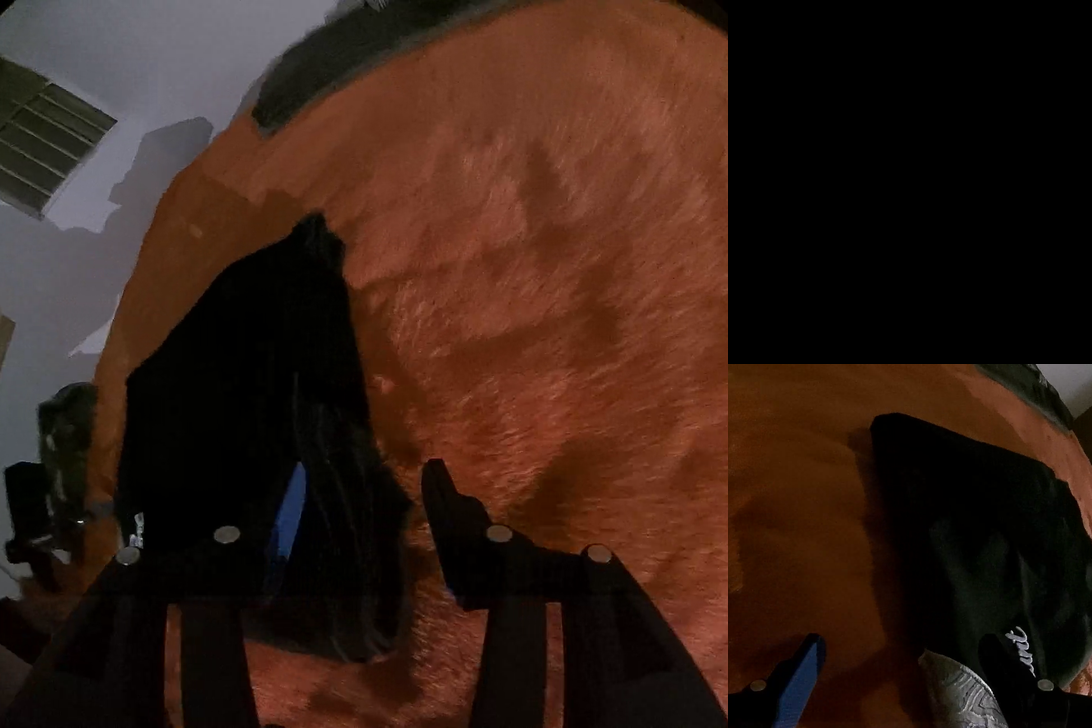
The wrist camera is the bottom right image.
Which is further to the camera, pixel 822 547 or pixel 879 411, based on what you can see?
pixel 879 411

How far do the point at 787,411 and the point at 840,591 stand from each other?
0.506ft

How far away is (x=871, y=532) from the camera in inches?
6.04

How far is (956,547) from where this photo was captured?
150 millimetres

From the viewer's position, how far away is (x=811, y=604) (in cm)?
12.0

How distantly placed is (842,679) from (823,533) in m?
0.086

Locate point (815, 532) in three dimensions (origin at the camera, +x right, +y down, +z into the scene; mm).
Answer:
(-56, -9, 136)

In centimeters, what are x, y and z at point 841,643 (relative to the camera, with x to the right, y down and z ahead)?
(-3.7, 5.3, 12.0)

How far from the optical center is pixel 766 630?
0.338 ft

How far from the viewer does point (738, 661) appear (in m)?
0.089

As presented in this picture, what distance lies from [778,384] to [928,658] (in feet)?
0.841

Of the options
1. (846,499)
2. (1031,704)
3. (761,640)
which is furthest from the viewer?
(846,499)

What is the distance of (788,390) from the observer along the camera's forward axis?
0.166m

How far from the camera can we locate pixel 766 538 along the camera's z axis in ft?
0.396

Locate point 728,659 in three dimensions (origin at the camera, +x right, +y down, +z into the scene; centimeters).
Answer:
(-9.3, 5.6, 8.6)

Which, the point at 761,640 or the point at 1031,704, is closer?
the point at 1031,704

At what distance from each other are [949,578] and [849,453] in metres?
0.117

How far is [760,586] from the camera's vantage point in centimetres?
11.0

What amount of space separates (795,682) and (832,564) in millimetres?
73

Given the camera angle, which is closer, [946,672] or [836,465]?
[946,672]

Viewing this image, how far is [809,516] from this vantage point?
0.137 metres

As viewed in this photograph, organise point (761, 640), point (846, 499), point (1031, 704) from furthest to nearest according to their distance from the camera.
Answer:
point (846, 499)
point (761, 640)
point (1031, 704)

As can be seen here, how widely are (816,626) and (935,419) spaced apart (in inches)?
9.48
